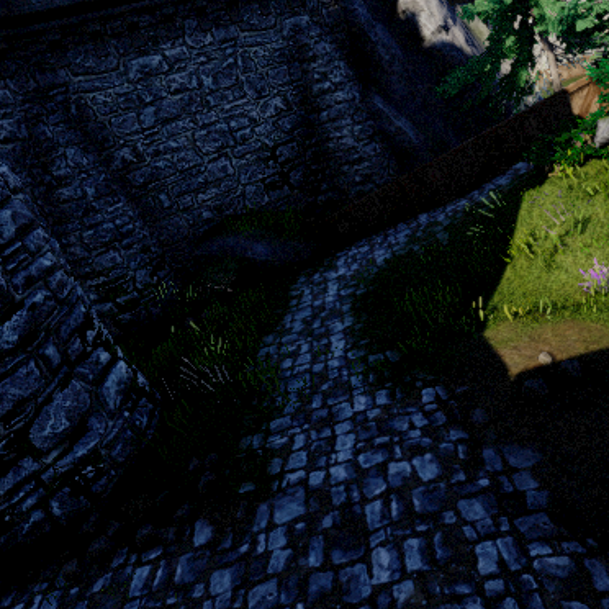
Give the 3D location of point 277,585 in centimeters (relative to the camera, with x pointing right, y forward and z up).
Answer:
(-25, 560, -279)

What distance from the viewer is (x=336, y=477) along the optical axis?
6.60 m

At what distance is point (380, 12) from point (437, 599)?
703 inches

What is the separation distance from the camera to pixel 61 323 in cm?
836

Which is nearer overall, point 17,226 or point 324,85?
point 17,226

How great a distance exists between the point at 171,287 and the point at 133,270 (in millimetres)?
1218

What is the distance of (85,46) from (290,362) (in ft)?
33.5

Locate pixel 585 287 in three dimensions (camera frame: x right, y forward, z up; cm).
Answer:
(451, 818, 30)

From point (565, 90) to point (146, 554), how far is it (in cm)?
1438

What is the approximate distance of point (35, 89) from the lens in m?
13.1

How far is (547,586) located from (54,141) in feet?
44.3

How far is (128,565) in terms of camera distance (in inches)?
260

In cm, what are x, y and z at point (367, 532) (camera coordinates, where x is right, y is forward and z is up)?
(69, 578, -238)

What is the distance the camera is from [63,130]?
13.2 m

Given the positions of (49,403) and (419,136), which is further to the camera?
(419,136)

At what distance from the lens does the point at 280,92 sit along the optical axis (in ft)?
52.7

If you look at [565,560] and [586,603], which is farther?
[565,560]

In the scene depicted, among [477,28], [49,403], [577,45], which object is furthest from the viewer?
[477,28]

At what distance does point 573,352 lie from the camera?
728cm

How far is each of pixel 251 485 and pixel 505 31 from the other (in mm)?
13667

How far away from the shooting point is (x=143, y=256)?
13923 mm

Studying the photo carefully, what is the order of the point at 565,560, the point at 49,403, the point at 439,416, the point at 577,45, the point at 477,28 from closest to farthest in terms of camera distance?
the point at 565,560
the point at 439,416
the point at 49,403
the point at 577,45
the point at 477,28

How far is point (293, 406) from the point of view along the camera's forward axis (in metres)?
8.25
